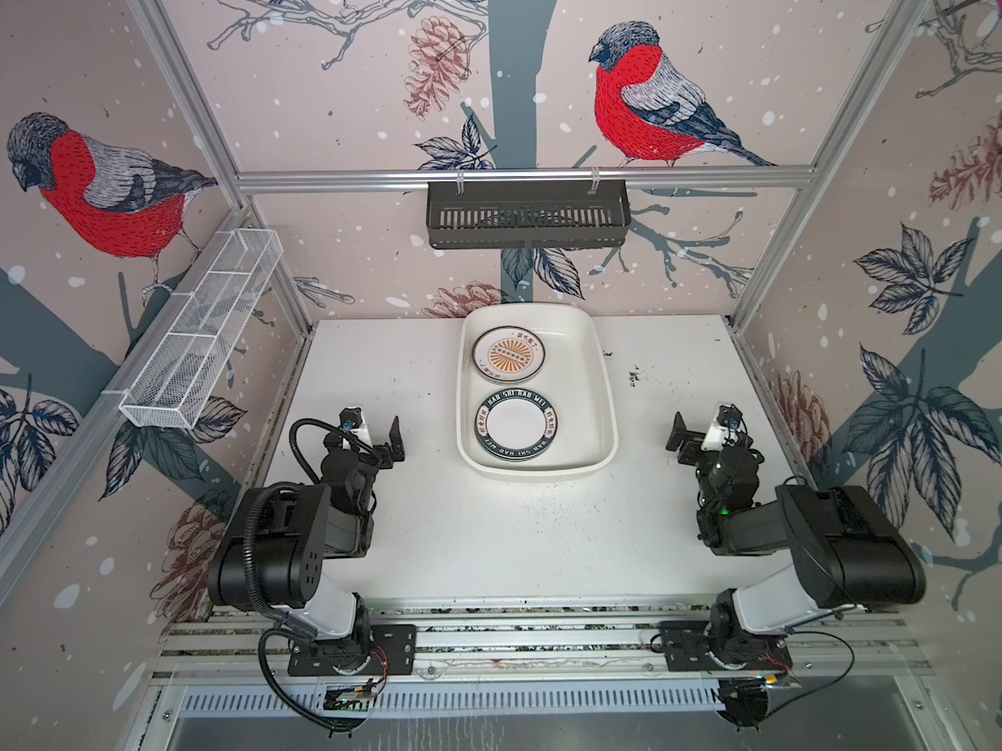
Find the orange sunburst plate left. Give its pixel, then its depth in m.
(503, 355), 1.133 m
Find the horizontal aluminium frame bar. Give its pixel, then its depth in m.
(522, 179), 0.927 m
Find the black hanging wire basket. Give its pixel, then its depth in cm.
(459, 214), 95.6 cm
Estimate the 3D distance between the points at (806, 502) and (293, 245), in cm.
110.4
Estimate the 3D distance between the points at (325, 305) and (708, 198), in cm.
98.4
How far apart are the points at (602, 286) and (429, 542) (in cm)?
75.8
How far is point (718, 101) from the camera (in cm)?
86.2
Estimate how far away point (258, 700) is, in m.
0.710
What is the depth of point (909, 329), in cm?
72.6
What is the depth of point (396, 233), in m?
1.071
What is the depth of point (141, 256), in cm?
73.9
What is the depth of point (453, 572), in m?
0.829
